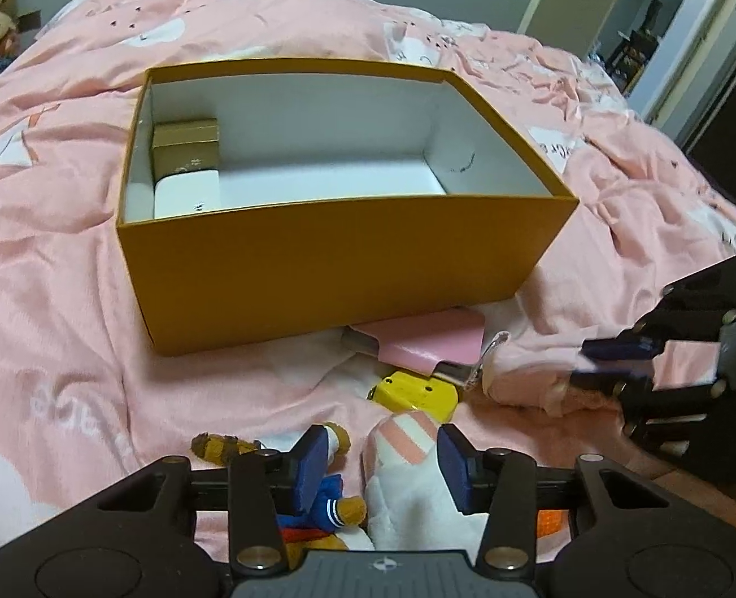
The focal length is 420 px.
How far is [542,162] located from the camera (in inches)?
11.94

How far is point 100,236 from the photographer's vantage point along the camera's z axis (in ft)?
0.965

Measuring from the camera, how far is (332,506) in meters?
0.181

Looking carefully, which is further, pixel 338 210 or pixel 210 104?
pixel 210 104

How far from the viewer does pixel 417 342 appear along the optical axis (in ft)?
1.009

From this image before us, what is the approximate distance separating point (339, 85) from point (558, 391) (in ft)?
1.068

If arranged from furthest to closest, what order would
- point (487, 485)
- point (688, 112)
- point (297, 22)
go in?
1. point (688, 112)
2. point (297, 22)
3. point (487, 485)

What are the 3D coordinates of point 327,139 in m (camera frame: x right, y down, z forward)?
(-0.042, -0.165, 0.412)

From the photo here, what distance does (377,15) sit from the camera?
1.885 ft

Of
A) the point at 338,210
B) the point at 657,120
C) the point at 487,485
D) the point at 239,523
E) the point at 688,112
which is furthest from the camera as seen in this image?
the point at 657,120

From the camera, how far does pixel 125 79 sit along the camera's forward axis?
409 millimetres

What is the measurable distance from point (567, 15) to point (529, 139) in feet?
6.147

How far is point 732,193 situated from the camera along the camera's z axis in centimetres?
140.0

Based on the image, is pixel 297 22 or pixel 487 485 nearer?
pixel 487 485

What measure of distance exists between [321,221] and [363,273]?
56mm

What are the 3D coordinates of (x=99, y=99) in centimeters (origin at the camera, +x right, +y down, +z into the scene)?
(-30.3, -23.2, 36.6)

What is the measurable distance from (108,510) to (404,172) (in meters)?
0.426

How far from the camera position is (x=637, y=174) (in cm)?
56.1

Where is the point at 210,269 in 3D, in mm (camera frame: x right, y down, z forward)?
(-84, -17, 214)

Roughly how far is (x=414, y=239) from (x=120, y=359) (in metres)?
0.205

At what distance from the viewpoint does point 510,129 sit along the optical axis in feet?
1.079

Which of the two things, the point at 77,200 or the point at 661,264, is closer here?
the point at 77,200

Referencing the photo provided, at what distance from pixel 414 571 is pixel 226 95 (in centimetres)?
38.1
